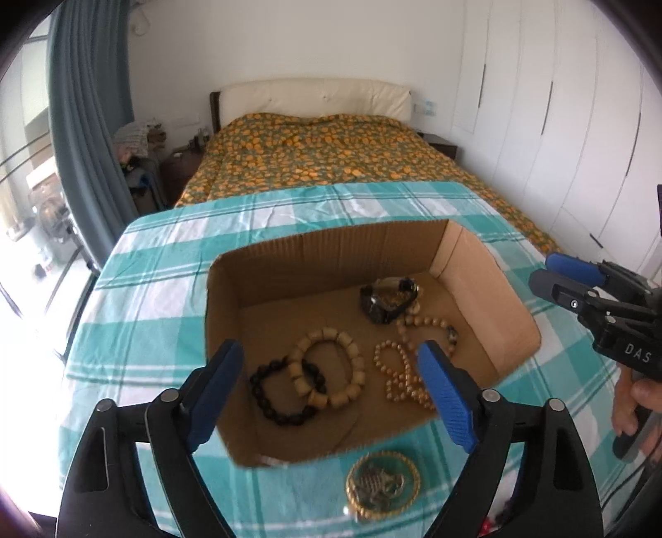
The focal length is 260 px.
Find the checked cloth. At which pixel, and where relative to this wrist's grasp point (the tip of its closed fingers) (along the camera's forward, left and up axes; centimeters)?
(157,257), offset (24.6, 30.0, 6.5)

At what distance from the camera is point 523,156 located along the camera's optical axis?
146.8 cm

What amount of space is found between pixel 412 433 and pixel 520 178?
225.7 centimetres

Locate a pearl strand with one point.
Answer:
(397,373)

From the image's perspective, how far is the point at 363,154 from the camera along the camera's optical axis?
1.55 m

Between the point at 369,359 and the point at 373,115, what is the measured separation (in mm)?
2186

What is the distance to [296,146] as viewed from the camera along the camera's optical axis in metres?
1.59

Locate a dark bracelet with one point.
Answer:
(273, 393)

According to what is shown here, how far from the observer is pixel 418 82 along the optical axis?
185.3 cm

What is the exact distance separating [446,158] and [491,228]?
143.3 centimetres

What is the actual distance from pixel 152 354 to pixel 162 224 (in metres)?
0.32

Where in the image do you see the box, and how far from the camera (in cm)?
(265,265), 26.4 cm

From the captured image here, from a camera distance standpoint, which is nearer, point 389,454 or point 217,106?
point 389,454

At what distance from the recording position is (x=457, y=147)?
6.860 feet

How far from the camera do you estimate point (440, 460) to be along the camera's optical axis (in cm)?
17.9

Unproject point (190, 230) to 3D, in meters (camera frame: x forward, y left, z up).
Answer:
(0.433, 0.266, 0.083)

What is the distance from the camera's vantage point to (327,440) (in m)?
0.20

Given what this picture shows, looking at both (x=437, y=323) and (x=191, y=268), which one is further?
(x=191, y=268)

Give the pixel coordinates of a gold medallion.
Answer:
(383, 484)

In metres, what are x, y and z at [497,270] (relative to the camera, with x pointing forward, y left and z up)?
(0.241, -0.189, 0.004)

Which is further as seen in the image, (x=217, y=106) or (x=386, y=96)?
(x=386, y=96)

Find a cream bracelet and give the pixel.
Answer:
[331,368]

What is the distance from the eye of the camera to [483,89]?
1.59 metres
